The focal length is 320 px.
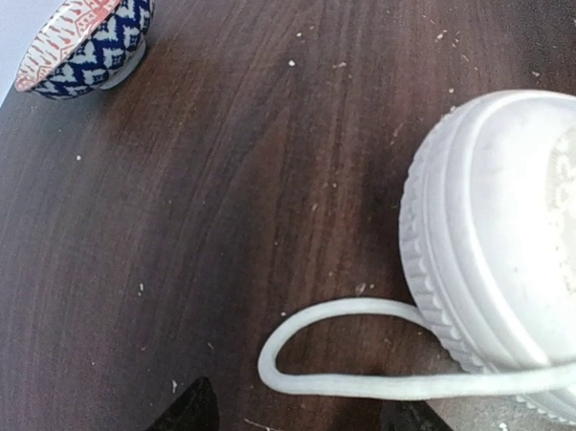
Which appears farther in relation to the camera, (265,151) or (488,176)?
(265,151)

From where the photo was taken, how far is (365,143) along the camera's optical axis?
0.125 meters

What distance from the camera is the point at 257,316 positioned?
4.63 inches

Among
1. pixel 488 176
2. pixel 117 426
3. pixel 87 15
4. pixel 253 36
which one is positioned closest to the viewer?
pixel 488 176

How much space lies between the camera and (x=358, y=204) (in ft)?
0.390

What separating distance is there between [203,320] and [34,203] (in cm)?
17.9

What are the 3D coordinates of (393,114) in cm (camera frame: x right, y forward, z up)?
(4.4, 12.5, 4.3)

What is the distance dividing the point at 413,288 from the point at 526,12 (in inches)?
6.56

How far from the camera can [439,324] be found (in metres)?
0.076

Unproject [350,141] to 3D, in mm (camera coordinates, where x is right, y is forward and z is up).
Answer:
(25, 127, 30)

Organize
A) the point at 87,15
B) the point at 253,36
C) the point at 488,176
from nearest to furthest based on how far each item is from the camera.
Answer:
the point at 488,176 → the point at 253,36 → the point at 87,15

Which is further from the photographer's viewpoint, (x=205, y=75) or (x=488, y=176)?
(x=205, y=75)

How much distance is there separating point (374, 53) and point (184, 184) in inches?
4.32

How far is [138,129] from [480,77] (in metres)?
0.181

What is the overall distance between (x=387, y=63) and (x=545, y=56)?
8.3 cm

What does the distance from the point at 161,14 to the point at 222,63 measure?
0.108 metres

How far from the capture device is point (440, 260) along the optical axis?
0.219 ft

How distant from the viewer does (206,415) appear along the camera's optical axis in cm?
8.3

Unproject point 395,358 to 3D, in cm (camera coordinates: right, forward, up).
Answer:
(3.7, 9.9, -4.9)

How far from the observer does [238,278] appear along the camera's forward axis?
0.409 feet

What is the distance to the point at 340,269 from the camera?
0.114m

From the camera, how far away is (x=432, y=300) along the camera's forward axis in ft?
0.241

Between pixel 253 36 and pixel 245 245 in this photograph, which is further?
pixel 253 36
